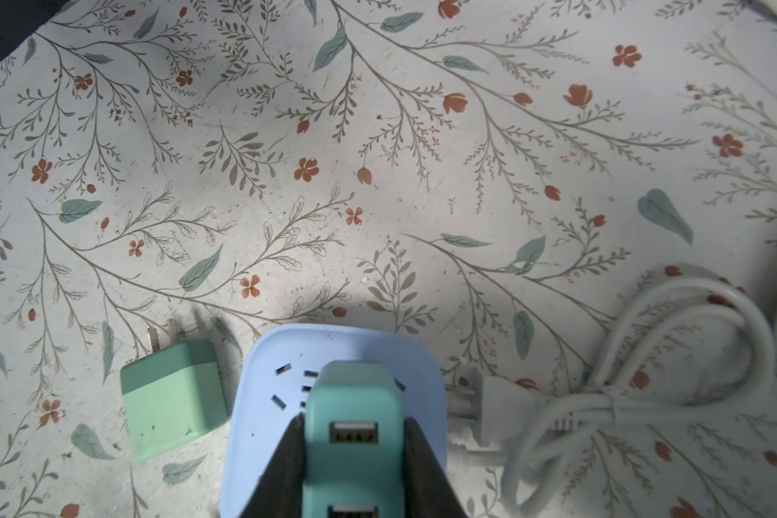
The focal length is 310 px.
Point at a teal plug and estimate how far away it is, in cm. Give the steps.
Location: (354, 492)
Edge pixels: (306, 451), (402, 451)
Span in pixels = 402 − 306 = 96 px
Physical span ≈ 2.4 cm
Distance = focal length × physical span ÷ span in pixels = 310 × 2.4 ÷ 96 = 7.8 cm
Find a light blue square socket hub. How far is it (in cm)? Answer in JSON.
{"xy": [293, 350], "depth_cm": 14.8}
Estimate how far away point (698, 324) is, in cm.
15.5
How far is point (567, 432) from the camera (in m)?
0.146
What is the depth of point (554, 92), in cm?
19.5
